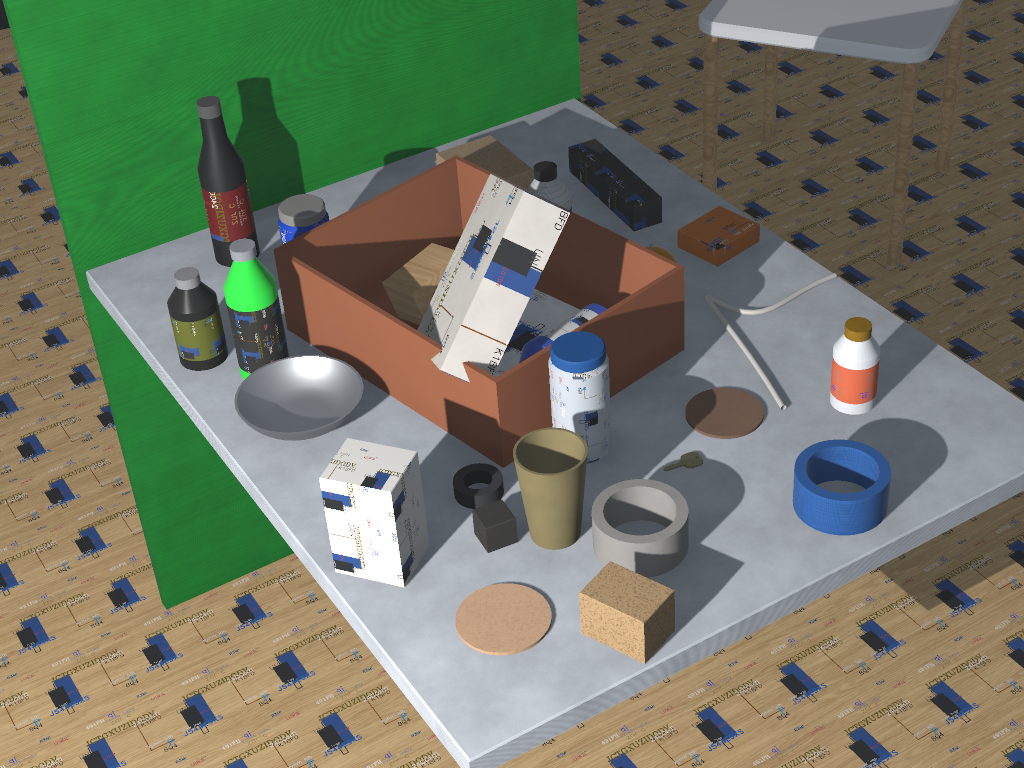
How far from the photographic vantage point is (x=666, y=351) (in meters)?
2.013

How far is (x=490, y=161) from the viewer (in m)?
2.348

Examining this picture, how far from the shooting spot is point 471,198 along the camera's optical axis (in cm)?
221.6

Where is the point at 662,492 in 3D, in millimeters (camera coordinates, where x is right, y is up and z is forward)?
(157, -113, 1763)

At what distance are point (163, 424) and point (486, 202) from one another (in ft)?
2.485

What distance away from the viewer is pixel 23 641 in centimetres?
260.6

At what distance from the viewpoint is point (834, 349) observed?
6.210ft

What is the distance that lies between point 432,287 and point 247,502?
0.715m

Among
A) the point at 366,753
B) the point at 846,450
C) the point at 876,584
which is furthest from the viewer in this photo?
the point at 876,584

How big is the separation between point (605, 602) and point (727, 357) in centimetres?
49.3

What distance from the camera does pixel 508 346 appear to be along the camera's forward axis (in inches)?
79.74

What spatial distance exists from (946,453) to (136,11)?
44.33 inches

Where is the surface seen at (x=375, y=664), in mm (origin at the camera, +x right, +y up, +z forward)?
(-204, -420, 2521)

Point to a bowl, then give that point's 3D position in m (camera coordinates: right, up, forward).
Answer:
(299,397), at (-0.253, -0.016, 2.003)

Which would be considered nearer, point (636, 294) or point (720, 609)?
point (720, 609)

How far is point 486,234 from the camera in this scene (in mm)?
1884

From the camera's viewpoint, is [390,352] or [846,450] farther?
[390,352]

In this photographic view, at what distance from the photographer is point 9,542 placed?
2.792m
